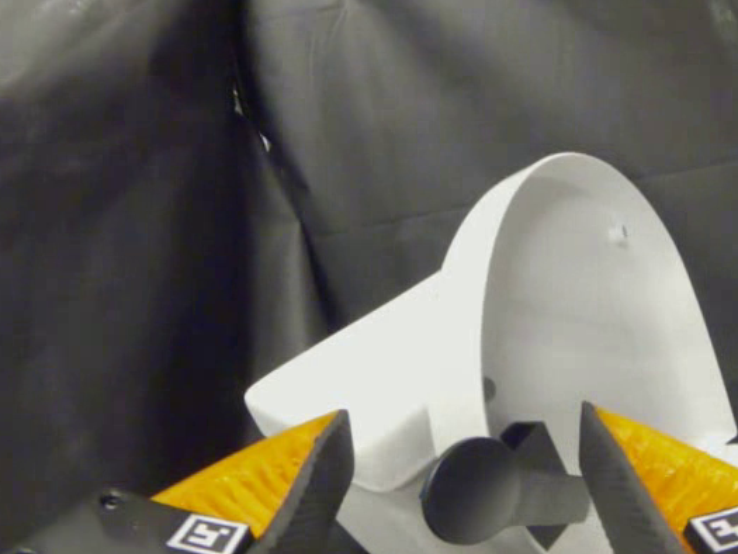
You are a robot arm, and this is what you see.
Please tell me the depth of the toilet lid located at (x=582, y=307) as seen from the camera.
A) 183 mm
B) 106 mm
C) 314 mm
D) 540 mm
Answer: C) 314 mm
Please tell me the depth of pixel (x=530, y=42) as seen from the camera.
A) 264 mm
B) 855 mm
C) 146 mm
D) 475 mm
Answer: D) 475 mm
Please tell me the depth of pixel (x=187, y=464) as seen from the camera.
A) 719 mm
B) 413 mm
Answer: B) 413 mm
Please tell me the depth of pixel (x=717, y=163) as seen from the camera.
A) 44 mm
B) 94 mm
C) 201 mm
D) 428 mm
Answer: D) 428 mm
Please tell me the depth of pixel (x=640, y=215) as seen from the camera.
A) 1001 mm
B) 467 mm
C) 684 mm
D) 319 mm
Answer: D) 319 mm
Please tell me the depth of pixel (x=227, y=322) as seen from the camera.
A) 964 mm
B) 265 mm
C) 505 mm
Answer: C) 505 mm
